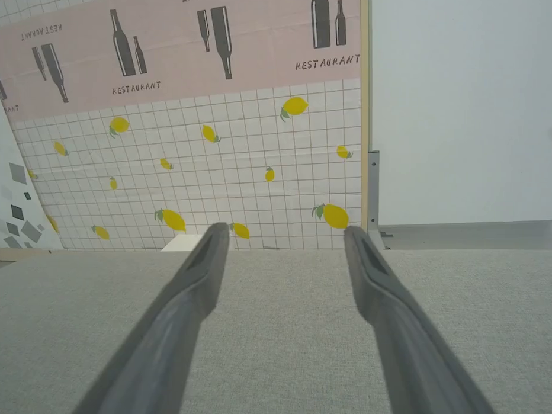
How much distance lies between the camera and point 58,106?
999 millimetres

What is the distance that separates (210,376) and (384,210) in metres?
0.977

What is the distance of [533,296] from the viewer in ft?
1.057

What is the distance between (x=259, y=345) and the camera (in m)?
0.297

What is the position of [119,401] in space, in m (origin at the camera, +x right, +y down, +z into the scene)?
(-0.028, 0.035, 0.052)

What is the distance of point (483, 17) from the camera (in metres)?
0.834

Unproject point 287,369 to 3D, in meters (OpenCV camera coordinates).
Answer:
(0.011, 0.149, 0.268)

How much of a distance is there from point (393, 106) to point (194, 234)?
32.71 inches

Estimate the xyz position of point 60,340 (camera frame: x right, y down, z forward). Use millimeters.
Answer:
(-251, 157, 336)

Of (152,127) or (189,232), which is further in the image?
(189,232)

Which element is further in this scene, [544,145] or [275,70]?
[544,145]

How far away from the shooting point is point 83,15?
2.824ft

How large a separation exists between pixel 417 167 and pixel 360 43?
0.482 m

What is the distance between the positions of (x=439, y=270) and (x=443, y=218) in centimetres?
80.5

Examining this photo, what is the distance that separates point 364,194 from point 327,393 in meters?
0.735

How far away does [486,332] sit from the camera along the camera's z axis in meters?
0.282

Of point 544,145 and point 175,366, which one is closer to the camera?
point 175,366

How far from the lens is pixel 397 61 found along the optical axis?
91.8cm

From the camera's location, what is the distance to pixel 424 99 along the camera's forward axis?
945 millimetres

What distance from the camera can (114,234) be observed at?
1181 millimetres

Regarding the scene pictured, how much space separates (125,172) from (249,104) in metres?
0.523

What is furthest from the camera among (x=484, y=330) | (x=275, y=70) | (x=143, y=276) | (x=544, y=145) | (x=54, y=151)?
(x=54, y=151)

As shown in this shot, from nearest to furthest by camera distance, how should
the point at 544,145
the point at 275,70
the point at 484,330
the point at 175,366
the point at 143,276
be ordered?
1. the point at 175,366
2. the point at 484,330
3. the point at 143,276
4. the point at 275,70
5. the point at 544,145
